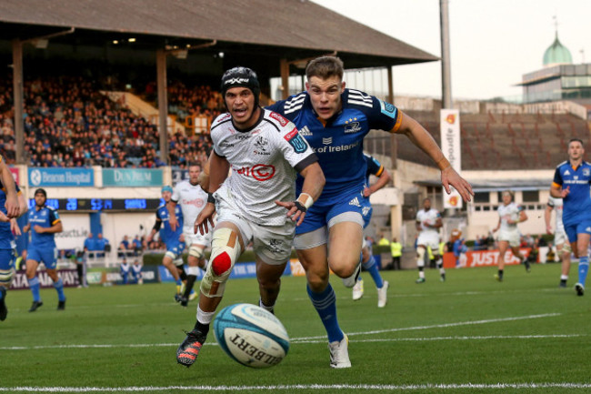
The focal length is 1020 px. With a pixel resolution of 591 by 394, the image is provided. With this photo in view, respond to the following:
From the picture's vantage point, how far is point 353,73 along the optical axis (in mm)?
58219

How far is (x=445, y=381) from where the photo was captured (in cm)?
671

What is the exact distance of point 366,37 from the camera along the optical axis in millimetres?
54469

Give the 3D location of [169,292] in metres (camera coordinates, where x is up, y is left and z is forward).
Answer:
(-2.48, 3.27, 26.58)

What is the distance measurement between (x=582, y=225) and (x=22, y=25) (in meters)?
29.4

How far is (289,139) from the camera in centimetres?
768

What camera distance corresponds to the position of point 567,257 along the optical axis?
64.7 ft

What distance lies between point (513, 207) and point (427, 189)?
37989mm

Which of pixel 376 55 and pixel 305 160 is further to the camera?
pixel 376 55

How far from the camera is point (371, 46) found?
173ft

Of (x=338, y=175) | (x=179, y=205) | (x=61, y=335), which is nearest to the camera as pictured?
(x=338, y=175)

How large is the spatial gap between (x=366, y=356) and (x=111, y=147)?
3797 centimetres

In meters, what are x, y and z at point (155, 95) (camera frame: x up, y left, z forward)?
(5.13, 7.04, 51.59)

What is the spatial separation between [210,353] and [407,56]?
45.2 meters

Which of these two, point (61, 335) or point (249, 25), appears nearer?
point (61, 335)

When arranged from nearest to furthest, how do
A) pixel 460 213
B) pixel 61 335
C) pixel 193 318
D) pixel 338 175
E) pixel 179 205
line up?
pixel 338 175
pixel 61 335
pixel 193 318
pixel 179 205
pixel 460 213

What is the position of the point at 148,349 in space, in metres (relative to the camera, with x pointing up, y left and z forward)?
(-1.47, 1.41, 9.83)

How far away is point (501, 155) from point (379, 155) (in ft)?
54.4

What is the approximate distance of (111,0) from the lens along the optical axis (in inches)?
1793

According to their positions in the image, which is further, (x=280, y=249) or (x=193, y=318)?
(x=193, y=318)

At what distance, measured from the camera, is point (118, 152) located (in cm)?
4544

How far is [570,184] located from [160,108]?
30.1 meters

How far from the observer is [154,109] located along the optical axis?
50.8 meters
